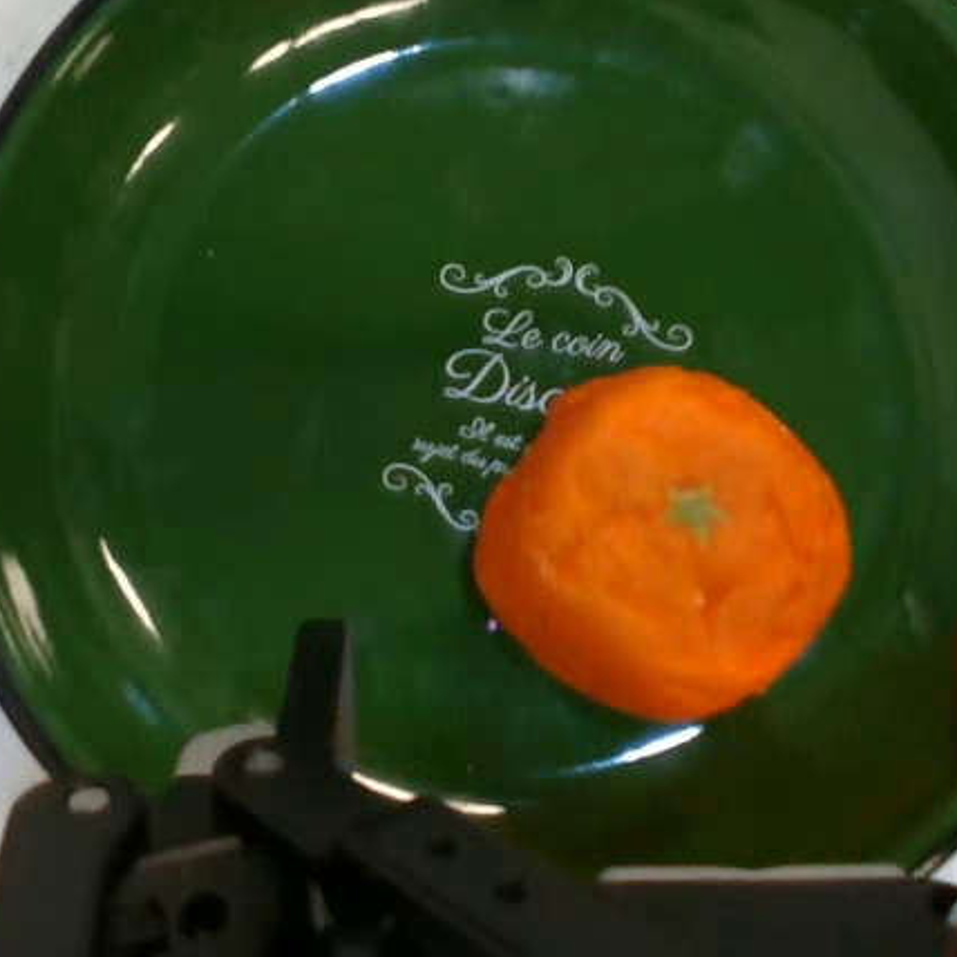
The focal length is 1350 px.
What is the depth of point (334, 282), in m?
0.284
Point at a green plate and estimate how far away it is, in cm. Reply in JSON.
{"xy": [195, 332], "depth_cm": 28.0}
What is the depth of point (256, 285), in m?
0.283
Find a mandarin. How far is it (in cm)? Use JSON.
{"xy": [667, 542], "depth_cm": 22.8}
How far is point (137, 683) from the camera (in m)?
0.255
